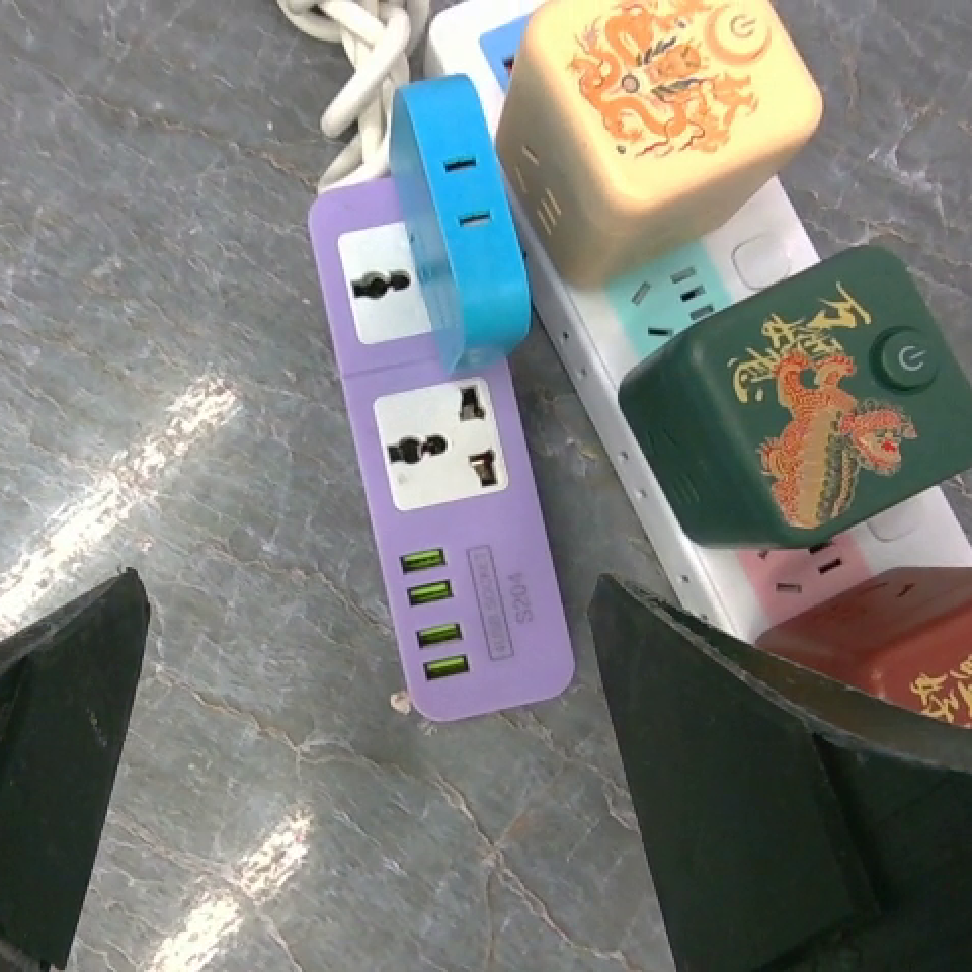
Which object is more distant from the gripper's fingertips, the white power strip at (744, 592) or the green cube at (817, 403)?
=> the white power strip
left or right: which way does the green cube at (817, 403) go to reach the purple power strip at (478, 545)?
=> left
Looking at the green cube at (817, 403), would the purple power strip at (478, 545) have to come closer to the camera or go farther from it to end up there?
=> closer
